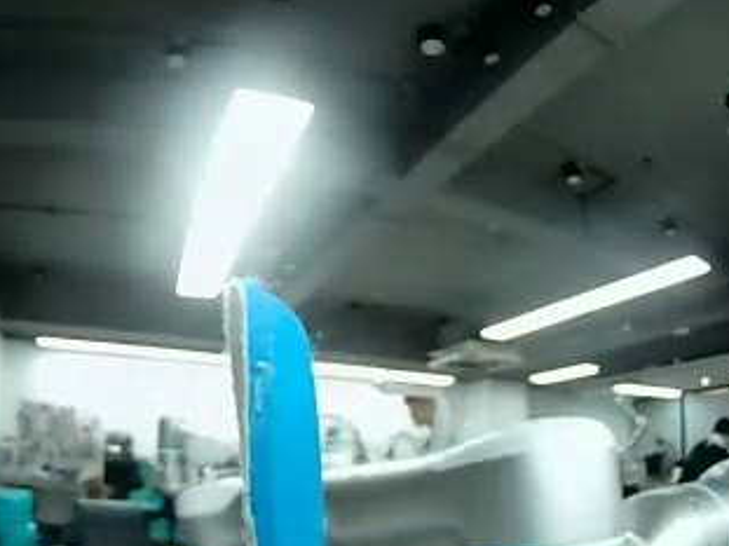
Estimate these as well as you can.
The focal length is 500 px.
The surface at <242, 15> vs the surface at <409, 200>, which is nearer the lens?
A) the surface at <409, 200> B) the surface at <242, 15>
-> B) the surface at <242, 15>
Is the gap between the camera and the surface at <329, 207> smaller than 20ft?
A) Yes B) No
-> A) Yes
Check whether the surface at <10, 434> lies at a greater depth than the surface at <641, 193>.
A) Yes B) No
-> A) Yes
